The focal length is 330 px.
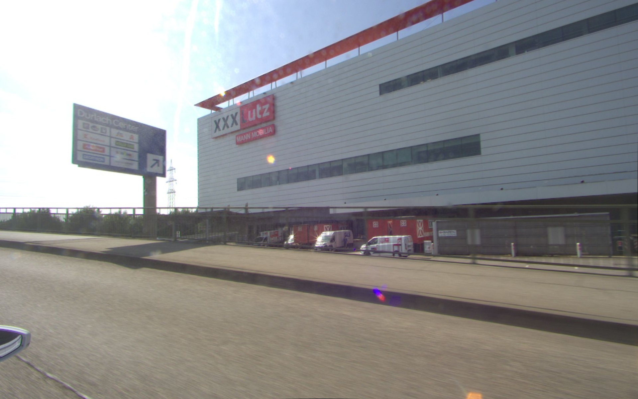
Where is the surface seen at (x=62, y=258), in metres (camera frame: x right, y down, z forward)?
(-7.23, 1.44, 9.20)

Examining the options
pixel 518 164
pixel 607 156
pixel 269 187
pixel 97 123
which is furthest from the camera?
pixel 269 187

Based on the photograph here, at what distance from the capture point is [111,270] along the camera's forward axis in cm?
753

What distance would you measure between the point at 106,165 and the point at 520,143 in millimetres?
38819

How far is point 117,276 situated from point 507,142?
40096 millimetres

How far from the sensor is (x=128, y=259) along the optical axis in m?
8.23

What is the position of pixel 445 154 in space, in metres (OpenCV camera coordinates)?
(15.74, -6.08, 40.68)

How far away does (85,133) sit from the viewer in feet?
36.8

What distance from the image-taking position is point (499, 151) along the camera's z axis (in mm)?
37221

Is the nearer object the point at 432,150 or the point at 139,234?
the point at 139,234

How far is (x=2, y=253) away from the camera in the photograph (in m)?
10.2

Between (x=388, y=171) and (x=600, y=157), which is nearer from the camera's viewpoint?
(x=600, y=157)

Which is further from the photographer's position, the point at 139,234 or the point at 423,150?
the point at 423,150

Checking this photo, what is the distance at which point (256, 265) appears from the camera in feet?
23.1

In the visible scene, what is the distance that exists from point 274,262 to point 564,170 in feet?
123

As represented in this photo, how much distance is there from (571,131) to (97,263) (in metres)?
41.1

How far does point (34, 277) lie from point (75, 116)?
6.32 metres

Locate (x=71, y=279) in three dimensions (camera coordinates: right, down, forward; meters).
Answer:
(-5.08, 1.45, 6.68)

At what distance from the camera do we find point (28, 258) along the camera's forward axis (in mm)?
9189

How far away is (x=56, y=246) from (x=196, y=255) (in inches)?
213

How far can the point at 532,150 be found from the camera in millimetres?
35315

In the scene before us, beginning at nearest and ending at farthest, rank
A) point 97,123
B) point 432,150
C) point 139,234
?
point 97,123 → point 139,234 → point 432,150

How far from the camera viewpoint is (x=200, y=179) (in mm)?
71858
